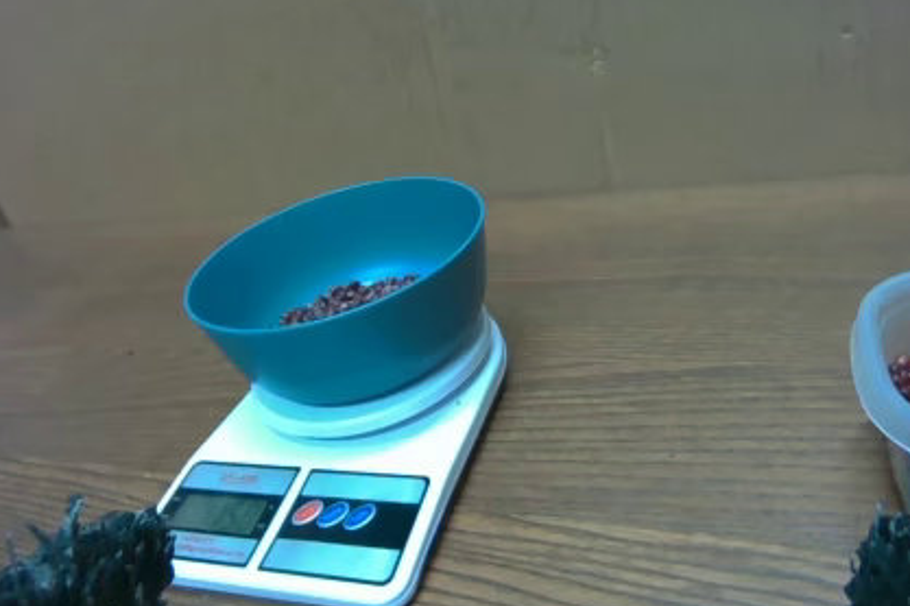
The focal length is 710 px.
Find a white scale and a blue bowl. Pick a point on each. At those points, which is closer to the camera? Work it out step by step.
White scale: at (308, 498), depth: about 34.4 cm
Blue bowl: at (396, 227), depth: about 46.4 cm
Depths: 34.4 < 46.4
Closer: white scale
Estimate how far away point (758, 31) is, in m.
0.54
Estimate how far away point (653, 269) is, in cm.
50.6
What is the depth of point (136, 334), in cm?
57.8
